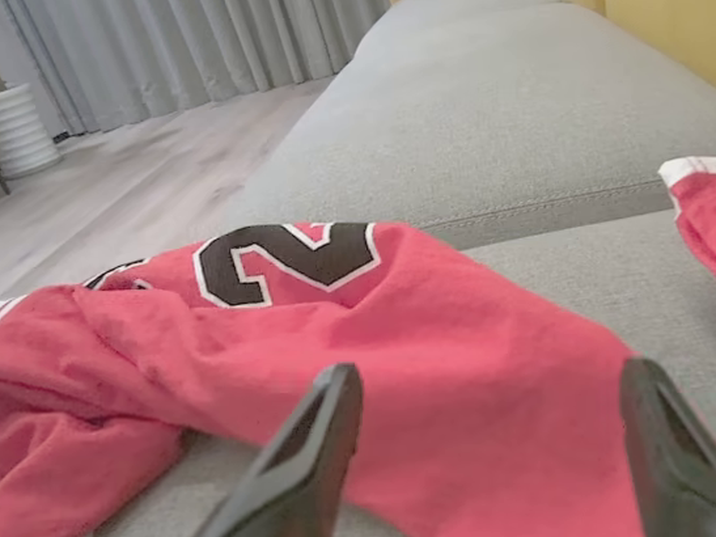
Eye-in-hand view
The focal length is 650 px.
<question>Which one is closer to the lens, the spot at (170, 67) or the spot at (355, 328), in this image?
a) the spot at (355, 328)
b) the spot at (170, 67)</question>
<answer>a</answer>
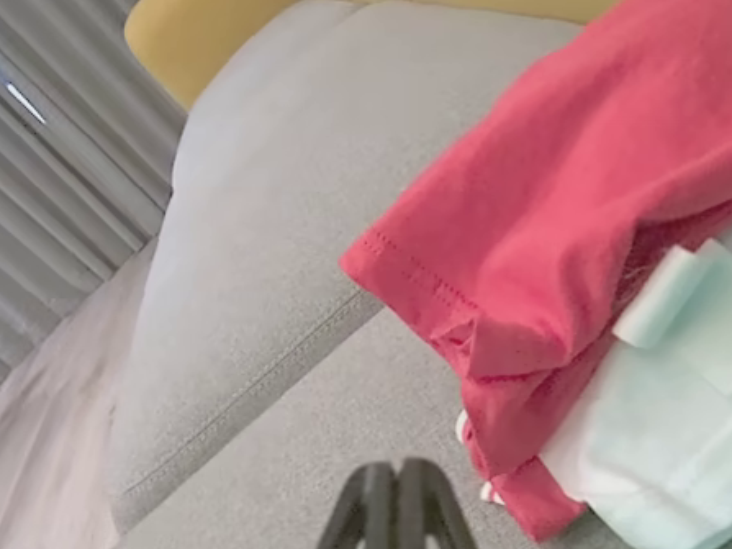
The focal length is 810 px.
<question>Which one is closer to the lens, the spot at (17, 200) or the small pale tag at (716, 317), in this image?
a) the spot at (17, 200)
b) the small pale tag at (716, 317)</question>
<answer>b</answer>
